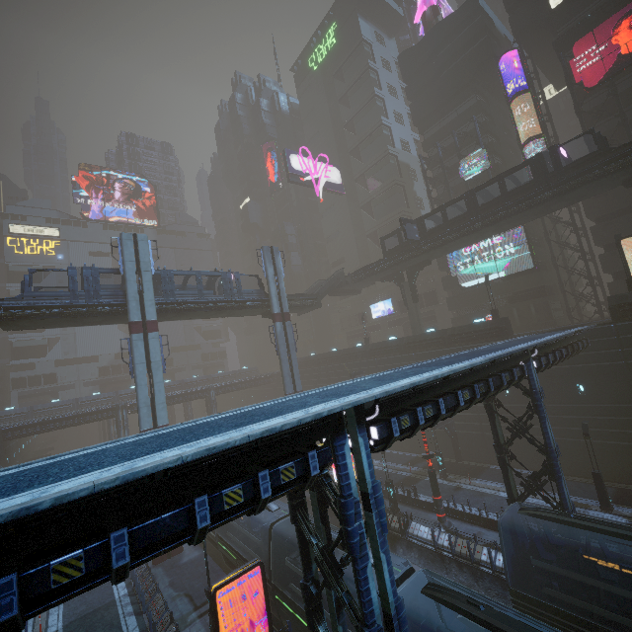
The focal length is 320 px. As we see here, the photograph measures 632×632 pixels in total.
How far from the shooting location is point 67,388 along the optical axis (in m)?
75.1

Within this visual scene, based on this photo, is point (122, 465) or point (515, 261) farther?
point (515, 261)

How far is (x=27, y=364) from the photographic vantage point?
7388 cm

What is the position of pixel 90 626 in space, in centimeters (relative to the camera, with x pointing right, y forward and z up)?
(-1363, 1909, -1877)

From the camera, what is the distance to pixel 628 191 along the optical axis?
3038cm

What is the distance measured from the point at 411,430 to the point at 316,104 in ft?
264

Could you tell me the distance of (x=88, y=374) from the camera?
256ft

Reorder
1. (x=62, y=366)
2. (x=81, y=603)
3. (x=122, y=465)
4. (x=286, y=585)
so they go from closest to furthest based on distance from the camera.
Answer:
(x=122, y=465)
(x=286, y=585)
(x=81, y=603)
(x=62, y=366)

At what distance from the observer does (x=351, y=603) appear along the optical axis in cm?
825

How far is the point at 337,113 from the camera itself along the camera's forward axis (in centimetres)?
6681

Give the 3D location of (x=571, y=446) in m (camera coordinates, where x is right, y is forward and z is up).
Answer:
(21.22, 26.27, -10.88)

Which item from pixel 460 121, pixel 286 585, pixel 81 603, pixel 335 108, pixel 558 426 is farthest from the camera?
pixel 335 108

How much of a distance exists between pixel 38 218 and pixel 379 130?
276ft

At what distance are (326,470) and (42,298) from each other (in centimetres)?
2751

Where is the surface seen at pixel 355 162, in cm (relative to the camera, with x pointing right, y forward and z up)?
(803, 6347, 3084)

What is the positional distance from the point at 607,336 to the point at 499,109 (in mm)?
38859

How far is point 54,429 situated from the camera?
140ft

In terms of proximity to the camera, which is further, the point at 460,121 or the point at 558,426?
the point at 460,121

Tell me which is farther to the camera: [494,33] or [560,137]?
[560,137]

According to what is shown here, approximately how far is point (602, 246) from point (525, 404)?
19914mm

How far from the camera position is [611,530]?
11.9m

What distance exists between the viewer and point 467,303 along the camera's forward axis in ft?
141

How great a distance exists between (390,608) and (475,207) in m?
33.1
